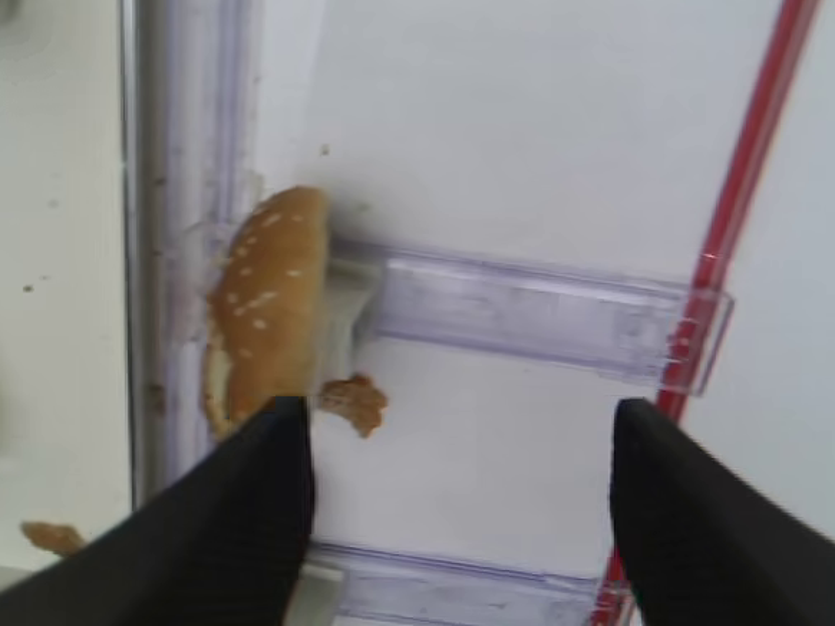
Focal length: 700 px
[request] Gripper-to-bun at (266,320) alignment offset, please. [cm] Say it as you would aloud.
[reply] Five centimetres left / zero centimetres up
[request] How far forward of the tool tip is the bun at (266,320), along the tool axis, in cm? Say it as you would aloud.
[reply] Five centimetres
